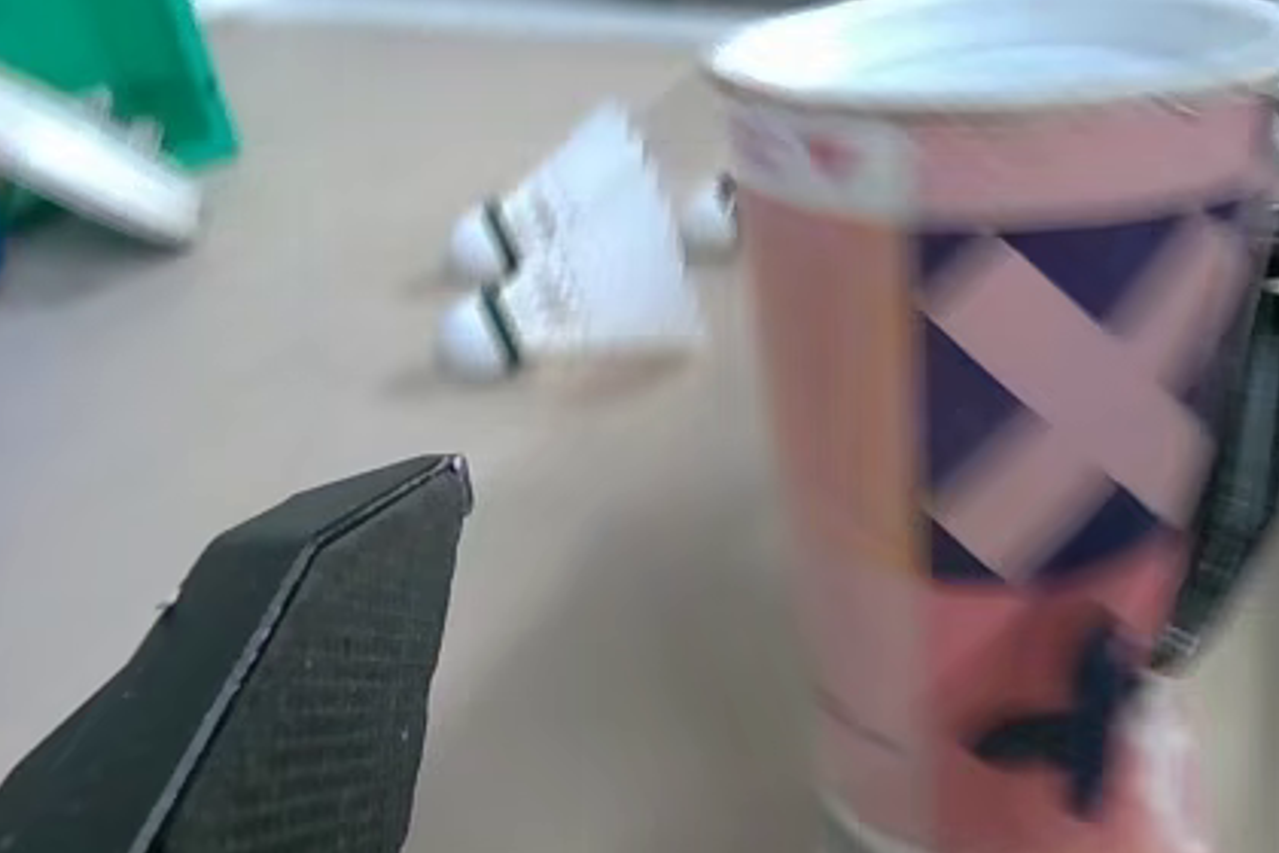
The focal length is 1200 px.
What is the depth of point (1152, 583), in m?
0.153
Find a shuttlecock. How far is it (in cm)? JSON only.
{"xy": [604, 290], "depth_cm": 39.7}
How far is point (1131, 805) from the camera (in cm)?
17.0
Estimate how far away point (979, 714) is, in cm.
15.6
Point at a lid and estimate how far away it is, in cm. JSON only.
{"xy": [35, 138], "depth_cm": 41.1}
